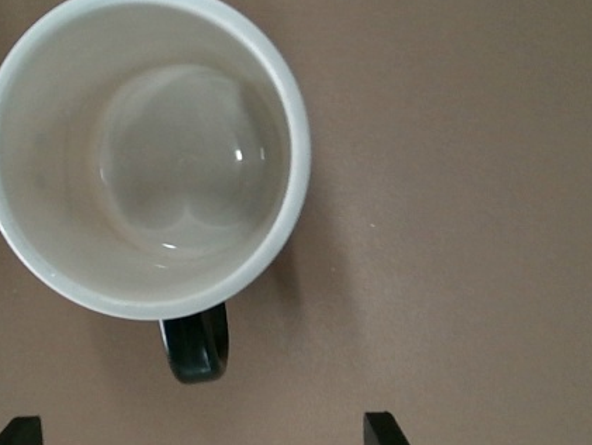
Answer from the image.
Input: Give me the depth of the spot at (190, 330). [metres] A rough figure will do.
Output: approximately 0.18 m
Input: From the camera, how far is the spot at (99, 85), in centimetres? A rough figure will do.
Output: approximately 22 cm
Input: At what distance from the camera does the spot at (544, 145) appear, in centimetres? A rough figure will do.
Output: approximately 25 cm
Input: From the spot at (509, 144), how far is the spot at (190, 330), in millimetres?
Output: approximately 159 mm
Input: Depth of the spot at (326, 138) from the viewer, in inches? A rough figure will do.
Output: approximately 9 in
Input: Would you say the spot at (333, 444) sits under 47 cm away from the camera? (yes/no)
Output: yes
